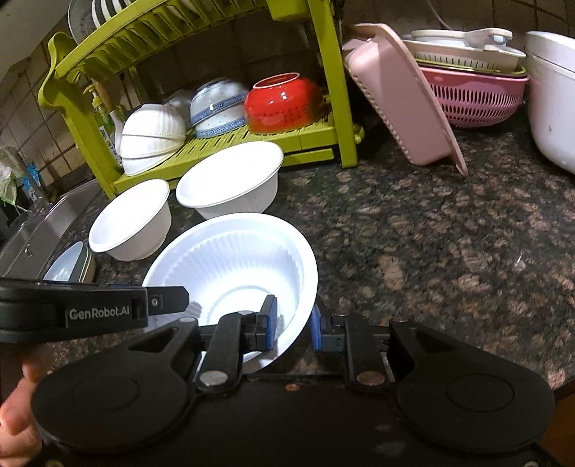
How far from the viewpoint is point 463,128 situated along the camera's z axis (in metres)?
0.360

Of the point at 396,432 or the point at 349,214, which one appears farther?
the point at 349,214

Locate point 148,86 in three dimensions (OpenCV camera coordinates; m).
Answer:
(-0.329, -0.336, 0.466)

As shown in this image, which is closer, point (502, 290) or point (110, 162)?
point (502, 290)

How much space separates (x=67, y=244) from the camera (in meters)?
0.404

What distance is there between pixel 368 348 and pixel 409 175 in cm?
27.4

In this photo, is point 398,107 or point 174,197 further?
point 174,197

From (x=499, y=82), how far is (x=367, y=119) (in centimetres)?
23.9

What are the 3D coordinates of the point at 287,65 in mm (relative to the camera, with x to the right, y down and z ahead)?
(-17, -363, 488)

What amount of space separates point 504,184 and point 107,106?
667 mm

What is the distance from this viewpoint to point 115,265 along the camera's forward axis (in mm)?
306

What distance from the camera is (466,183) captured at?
0.263 meters

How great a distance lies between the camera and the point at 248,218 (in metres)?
0.178

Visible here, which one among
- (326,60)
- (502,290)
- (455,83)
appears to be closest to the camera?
(502,290)

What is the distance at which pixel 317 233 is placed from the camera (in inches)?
10.30

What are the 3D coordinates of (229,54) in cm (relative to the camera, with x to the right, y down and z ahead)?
(-14.2, -39.4, 47.0)

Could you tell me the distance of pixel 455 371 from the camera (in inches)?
2.03

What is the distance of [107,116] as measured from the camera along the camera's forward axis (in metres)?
0.489

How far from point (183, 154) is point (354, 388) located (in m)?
0.409

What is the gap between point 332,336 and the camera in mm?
94

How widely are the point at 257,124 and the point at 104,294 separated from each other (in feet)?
1.008

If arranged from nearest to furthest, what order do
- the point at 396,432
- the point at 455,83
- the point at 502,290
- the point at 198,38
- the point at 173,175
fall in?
the point at 396,432, the point at 502,290, the point at 455,83, the point at 173,175, the point at 198,38

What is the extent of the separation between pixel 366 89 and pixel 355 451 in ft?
0.950
